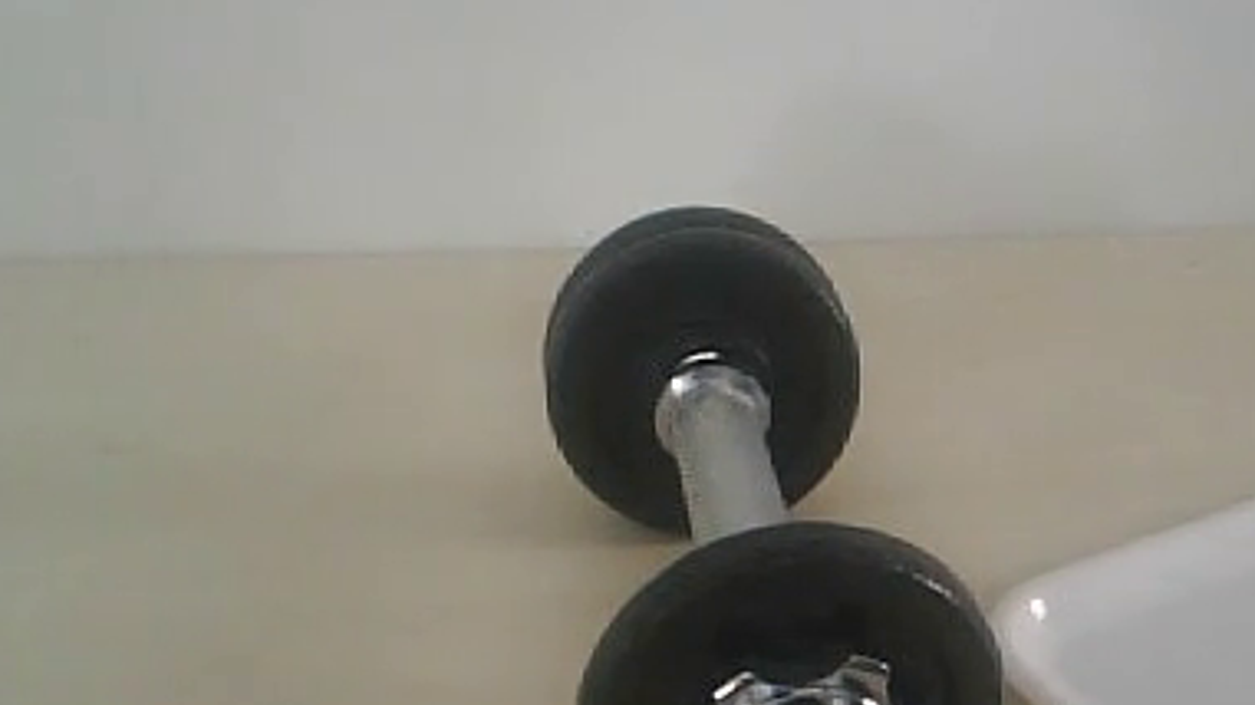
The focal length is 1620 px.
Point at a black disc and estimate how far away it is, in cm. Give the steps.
Location: (696, 281)
Opposite edges: (547, 406), (849, 323)
Apparent size = sqrt((849 - 547)^2 + (406 - 323)^2) = 313 px
Physical size ≈ 9.1 cm
Depth = focal length * physical size / apparent size = 1620 * 9.1 / 313 = 47.1 cm
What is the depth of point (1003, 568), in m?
0.478
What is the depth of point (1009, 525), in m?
0.499
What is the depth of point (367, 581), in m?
0.479
